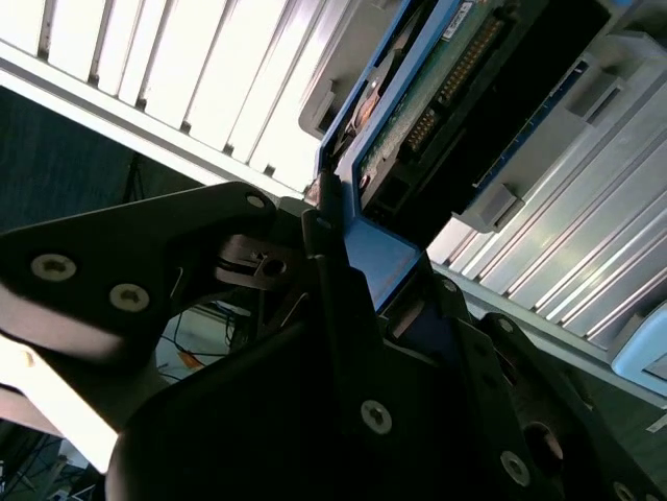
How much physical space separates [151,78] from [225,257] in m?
0.292

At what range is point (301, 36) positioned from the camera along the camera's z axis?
313mm

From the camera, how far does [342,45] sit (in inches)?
12.17

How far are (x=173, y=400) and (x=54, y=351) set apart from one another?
0.078 feet

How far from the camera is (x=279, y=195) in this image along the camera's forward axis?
386 mm

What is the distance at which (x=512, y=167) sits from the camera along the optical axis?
355mm

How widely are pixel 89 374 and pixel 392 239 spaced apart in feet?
0.296

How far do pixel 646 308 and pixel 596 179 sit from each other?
0.180 meters

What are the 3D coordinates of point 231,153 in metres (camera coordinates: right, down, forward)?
(-0.090, -0.083, 0.369)

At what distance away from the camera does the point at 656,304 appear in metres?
0.437

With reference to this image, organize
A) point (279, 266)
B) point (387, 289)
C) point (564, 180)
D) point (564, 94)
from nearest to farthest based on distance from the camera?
1. point (279, 266)
2. point (387, 289)
3. point (564, 94)
4. point (564, 180)

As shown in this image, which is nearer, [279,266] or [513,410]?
[513,410]

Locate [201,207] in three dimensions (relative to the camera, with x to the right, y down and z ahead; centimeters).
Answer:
(-3.2, -1.0, 10.0)

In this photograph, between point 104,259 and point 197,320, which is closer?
point 104,259

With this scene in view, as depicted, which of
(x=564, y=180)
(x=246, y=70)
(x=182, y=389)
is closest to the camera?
(x=182, y=389)

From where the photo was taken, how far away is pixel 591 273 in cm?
42.0

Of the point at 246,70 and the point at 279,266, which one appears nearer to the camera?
the point at 279,266

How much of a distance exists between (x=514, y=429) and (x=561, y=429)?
0.091ft

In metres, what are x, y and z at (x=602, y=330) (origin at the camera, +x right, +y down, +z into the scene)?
(0.304, 0.093, 0.459)

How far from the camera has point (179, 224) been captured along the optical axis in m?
0.092

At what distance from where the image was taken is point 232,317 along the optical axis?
1.313 meters

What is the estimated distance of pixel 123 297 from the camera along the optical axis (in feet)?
0.233

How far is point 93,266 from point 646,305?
1.739 feet
